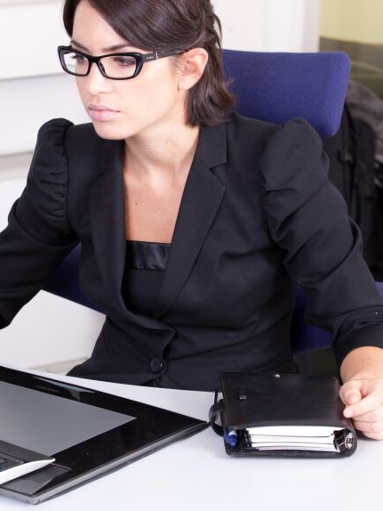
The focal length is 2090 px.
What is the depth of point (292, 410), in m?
2.277
